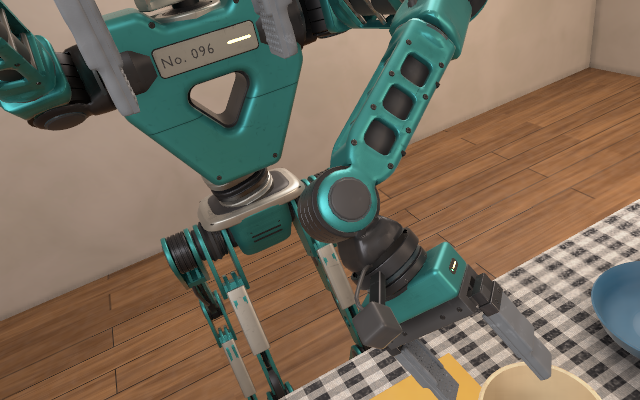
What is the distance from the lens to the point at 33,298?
209.2 cm

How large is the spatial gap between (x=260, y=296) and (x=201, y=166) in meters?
1.182

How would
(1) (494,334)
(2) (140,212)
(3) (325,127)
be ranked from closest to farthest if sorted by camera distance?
(1) (494,334), (2) (140,212), (3) (325,127)

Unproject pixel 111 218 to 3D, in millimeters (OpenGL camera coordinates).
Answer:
(-964, -86, -2090)

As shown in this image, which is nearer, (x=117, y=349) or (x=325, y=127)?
(x=117, y=349)

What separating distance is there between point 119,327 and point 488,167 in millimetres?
1857

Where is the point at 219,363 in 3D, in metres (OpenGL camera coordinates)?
(-0.356, -0.578, -1.599)

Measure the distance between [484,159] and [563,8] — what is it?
1178 millimetres

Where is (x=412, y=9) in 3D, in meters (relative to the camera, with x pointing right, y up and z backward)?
(0.093, 0.191, -0.454)

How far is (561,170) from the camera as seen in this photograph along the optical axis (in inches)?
83.52

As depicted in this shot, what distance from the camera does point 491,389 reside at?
0.452 metres

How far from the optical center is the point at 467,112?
8.975ft

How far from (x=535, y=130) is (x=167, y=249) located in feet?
7.337

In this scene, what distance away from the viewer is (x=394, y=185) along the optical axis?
2319mm

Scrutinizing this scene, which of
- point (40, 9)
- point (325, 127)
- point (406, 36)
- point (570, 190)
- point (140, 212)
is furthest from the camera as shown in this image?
point (325, 127)

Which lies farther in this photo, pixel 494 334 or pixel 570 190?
pixel 570 190

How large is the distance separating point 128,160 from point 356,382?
68.01 inches

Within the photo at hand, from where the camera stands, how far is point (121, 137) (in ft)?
6.432

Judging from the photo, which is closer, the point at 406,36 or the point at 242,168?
the point at 406,36

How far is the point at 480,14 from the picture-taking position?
2.479 m

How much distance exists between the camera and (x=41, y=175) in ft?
6.200

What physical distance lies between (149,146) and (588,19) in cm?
273.1

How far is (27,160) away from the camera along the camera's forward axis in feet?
6.051
